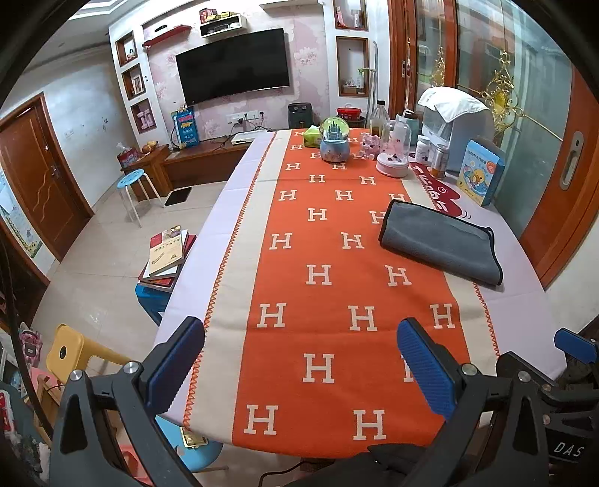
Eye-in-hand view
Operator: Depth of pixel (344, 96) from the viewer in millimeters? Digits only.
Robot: 1778
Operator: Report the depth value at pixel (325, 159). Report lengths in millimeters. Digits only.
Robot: 731
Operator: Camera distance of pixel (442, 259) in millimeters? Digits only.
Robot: 401
